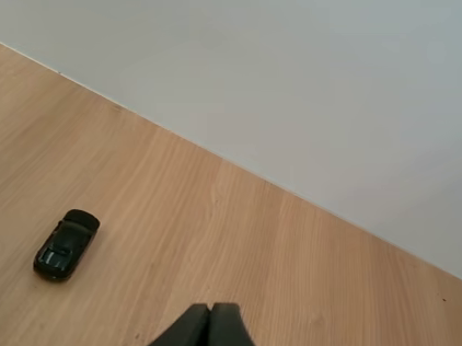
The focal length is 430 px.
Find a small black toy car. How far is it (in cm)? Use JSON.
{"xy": [58, 255], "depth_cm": 30.4}
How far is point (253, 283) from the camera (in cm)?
40.1
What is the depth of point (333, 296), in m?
0.440
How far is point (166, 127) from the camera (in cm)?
49.1
